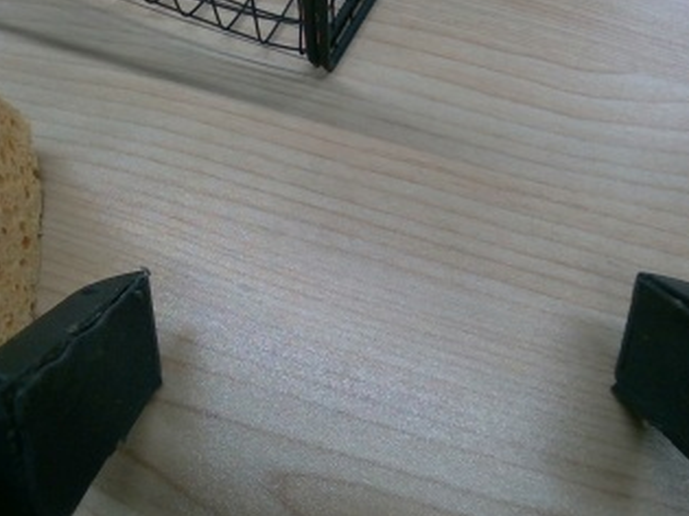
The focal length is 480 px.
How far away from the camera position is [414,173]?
11.8 cm

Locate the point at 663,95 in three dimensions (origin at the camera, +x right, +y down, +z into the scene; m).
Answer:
(0.088, -0.045, 0.129)

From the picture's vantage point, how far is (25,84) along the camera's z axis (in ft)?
0.44

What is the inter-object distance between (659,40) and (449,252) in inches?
3.87

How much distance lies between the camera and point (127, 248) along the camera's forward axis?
11.0 centimetres

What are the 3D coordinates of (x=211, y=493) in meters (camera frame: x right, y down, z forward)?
(-0.025, 0.044, 0.088)

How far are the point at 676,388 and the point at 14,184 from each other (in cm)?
13.2

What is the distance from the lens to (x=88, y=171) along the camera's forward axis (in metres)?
0.12

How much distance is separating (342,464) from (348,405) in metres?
0.01

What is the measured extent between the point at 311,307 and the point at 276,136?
0.157 feet

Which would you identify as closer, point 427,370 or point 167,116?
point 427,370

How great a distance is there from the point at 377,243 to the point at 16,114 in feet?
0.30

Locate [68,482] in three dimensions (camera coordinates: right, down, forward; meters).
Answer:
(-0.036, 0.029, 0.061)

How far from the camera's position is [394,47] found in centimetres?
13.8

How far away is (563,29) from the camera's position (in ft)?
0.46

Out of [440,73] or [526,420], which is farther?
[440,73]

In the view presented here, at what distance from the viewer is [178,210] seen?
11.4cm

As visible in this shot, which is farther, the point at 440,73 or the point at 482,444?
the point at 440,73

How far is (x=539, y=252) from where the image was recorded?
0.11m

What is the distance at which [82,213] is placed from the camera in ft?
0.37
